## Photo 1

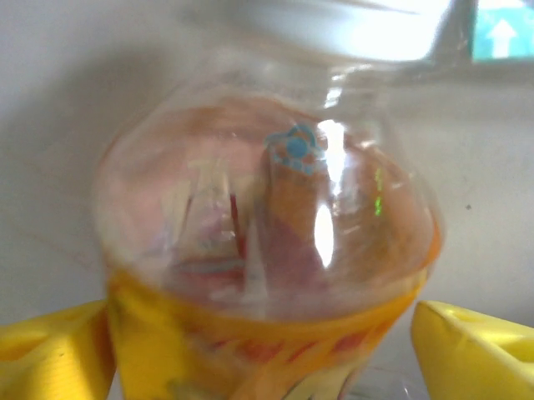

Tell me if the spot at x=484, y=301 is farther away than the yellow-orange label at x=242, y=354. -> yes
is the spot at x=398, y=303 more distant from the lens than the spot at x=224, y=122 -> yes
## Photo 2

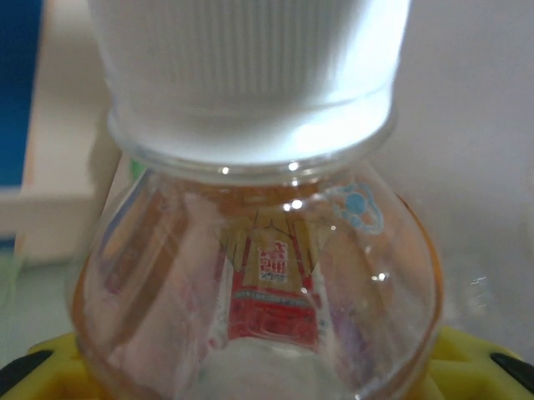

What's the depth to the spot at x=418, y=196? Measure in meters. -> 0.231 m
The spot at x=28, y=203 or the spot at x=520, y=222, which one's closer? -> the spot at x=520, y=222
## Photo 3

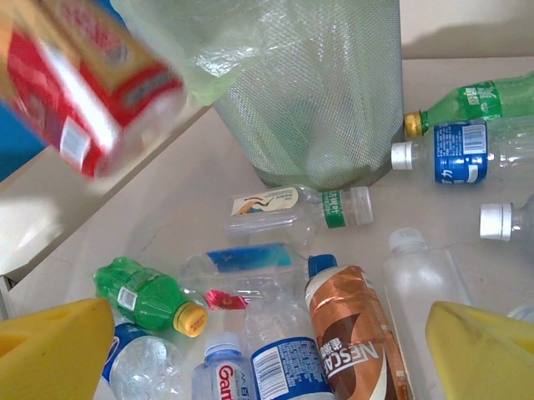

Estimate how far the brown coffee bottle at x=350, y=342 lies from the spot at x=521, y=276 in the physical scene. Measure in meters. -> 0.161 m
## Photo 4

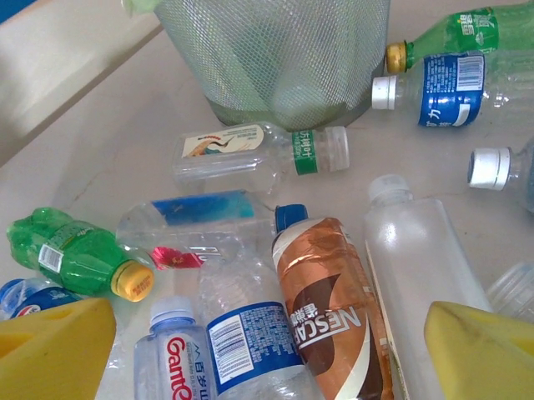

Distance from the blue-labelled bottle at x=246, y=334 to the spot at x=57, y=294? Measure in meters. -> 0.174 m
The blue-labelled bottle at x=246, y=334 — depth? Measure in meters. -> 0.198 m
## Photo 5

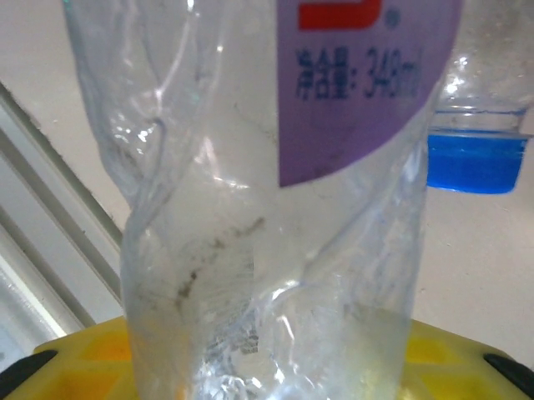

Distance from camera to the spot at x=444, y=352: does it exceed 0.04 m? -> yes
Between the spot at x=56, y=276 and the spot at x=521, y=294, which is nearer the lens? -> the spot at x=521, y=294
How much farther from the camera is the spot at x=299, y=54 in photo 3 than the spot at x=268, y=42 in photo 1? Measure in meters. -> 0.198 m
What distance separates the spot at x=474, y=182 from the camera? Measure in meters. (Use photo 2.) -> 0.207 m
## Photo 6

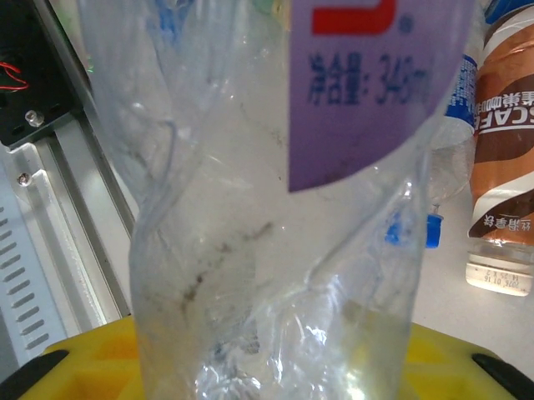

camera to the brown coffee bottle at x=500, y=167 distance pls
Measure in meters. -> 0.183 m
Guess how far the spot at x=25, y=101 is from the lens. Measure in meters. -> 0.270 m
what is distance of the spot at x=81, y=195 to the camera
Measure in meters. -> 0.256 m
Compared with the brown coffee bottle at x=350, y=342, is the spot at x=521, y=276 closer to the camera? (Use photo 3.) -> no
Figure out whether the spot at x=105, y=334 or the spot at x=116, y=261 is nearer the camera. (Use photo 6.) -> the spot at x=105, y=334
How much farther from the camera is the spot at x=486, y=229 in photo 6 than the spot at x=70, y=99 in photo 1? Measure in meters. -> 0.098 m
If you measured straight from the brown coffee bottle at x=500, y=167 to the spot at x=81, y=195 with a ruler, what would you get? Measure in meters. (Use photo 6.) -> 0.287 m
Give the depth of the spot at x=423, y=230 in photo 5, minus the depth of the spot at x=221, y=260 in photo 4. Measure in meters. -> -0.101 m
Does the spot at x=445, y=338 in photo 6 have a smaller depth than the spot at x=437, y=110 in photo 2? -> yes
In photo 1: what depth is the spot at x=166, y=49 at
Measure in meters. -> 0.076 m
